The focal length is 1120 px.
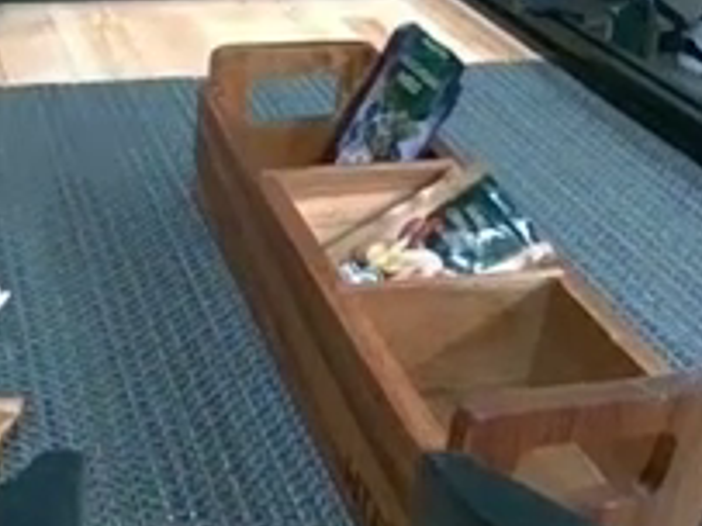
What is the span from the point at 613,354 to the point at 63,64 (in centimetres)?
38.0

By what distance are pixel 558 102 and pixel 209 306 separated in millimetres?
282

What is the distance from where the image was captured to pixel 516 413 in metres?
0.255

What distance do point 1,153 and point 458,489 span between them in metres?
0.429

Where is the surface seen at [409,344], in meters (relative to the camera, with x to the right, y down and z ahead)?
(0.016, 0.024, 0.338)

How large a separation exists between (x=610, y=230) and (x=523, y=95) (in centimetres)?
14.9

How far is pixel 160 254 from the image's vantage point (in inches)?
16.76

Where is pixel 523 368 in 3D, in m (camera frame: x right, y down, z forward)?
(0.051, 0.033, 0.355)

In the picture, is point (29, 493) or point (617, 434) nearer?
point (29, 493)

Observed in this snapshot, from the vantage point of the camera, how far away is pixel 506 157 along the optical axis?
0.542 m

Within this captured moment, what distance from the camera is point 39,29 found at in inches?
25.17

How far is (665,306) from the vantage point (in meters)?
0.434

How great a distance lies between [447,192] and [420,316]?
2.74 inches

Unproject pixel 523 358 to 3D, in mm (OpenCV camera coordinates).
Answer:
(51, 29, 354)

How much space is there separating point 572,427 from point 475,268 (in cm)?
9.8

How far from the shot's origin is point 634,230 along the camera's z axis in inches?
19.13

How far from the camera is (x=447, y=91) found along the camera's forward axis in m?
0.413

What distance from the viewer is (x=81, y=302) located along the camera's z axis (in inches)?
15.33

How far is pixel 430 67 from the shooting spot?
0.424 m
